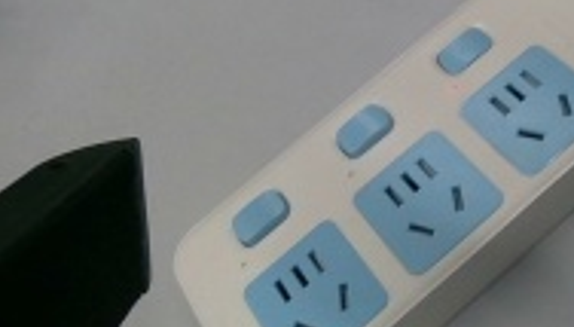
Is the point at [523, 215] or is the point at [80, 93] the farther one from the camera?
That's the point at [80, 93].
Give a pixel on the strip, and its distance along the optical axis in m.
[438, 184], 0.191 m
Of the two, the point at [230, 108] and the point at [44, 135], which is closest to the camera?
The point at [230, 108] sits closer.
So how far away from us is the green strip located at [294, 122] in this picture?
There isn't a green strip in this view.
